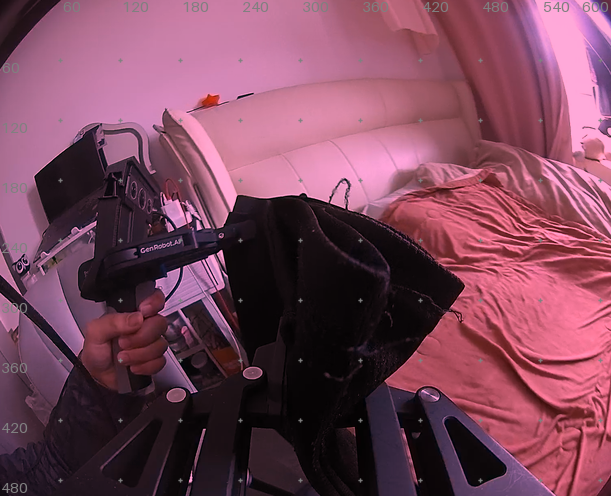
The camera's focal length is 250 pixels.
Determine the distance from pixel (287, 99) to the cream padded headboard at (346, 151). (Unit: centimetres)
approx. 34.3 centimetres
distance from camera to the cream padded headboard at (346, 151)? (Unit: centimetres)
approx. 104.4 centimetres
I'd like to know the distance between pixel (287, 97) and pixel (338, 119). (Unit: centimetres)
approx. 24.3 centimetres
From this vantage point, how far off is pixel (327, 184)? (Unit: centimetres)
approx. 100.0 centimetres
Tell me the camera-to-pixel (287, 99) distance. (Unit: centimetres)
approx. 96.4 centimetres
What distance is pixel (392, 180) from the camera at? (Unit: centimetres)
approx. 111.1 centimetres
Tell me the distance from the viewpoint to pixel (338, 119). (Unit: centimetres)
approx. 103.2 centimetres
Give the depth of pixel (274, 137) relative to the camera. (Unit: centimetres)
approx. 95.9 centimetres
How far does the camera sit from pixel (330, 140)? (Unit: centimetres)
approx. 103.5 centimetres
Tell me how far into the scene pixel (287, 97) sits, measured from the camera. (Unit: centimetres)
approx. 96.4 centimetres
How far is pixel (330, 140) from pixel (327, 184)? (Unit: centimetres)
approx. 21.8 centimetres
